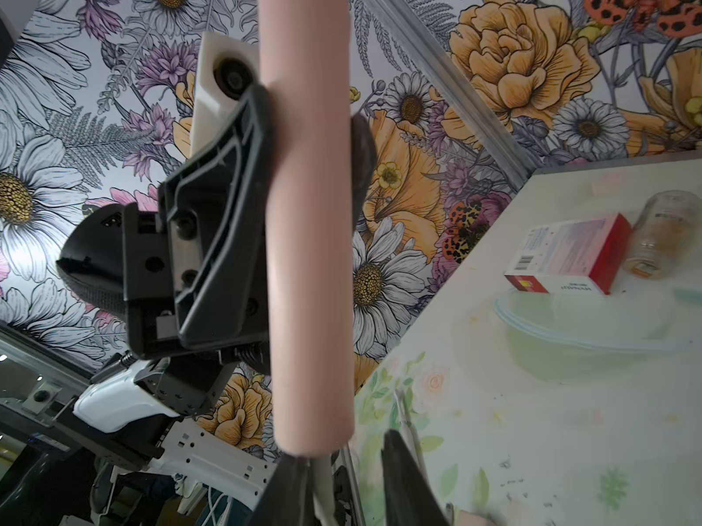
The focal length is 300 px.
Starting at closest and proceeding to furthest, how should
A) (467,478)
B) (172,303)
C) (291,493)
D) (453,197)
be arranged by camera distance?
(291,493) < (172,303) < (467,478) < (453,197)

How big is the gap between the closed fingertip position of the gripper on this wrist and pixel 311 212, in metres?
0.07

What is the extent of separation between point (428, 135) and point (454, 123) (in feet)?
0.22

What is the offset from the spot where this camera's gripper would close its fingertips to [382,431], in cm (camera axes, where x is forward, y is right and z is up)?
(48.4, 6.3, -26.0)

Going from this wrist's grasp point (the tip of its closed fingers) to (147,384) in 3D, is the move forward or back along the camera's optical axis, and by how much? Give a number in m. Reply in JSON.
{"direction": "forward", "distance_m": 0.185}

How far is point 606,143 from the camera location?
543 mm

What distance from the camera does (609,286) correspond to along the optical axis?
1.314 ft

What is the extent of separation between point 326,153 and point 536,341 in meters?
0.48

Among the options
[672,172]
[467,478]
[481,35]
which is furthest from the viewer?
[481,35]

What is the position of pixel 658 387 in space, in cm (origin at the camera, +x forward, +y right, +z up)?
(30.4, 31.5, -11.9)

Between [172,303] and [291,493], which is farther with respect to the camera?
[172,303]

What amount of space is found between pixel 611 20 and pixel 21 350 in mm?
1185

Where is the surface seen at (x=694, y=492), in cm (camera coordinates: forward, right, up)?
(24.6, 28.8, -17.9)

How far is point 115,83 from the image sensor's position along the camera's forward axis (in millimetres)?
590

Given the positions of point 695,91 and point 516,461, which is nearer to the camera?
point 516,461

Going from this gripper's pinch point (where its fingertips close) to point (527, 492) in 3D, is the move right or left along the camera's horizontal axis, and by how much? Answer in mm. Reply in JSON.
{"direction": "right", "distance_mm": 204}

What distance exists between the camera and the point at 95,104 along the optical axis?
59.0 centimetres

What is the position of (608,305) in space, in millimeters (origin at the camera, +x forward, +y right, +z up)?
(389, 335, -52)

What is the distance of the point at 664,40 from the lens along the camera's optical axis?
0.38m

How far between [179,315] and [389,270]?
665 mm

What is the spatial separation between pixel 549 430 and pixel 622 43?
0.48 metres

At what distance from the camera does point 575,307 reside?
42.0 centimetres

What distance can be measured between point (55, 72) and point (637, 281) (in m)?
1.02

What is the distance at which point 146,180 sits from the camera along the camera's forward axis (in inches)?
24.61

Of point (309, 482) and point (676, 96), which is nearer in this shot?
point (309, 482)

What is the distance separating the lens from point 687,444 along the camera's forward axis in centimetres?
26.5

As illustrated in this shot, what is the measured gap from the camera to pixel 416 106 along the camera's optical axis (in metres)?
0.69
